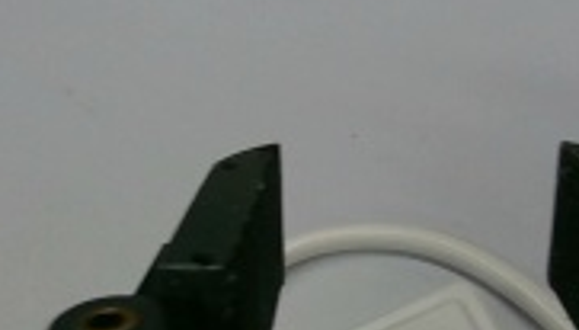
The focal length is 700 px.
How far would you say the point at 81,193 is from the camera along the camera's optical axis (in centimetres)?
23.3

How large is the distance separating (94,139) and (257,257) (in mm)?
173

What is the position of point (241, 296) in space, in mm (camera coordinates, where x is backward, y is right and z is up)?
(-79, -5, -15)

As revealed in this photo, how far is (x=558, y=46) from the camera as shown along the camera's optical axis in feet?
0.745

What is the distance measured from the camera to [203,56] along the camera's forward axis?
26.3 centimetres

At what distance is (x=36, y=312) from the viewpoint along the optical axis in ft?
0.683

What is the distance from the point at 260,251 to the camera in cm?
8.9

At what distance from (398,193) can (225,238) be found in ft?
0.432

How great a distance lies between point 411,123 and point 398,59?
3.0cm

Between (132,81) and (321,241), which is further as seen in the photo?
(132,81)

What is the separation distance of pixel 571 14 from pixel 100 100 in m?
0.171

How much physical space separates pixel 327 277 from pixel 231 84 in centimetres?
8.7

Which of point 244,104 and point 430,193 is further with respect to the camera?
point 244,104

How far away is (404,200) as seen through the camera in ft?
0.666

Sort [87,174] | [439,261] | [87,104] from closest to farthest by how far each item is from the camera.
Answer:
1. [439,261]
2. [87,174]
3. [87,104]

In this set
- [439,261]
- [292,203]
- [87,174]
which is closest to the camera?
[439,261]

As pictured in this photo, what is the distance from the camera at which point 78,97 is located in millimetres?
263

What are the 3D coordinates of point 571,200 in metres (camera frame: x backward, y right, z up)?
(-0.093, 0.039, -0.005)

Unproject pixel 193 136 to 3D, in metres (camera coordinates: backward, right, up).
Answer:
(-0.239, -0.032, 0.010)

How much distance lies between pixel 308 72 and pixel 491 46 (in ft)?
0.210

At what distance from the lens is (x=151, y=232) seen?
0.711ft

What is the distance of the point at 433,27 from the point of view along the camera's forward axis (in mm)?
246

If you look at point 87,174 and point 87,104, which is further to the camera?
point 87,104
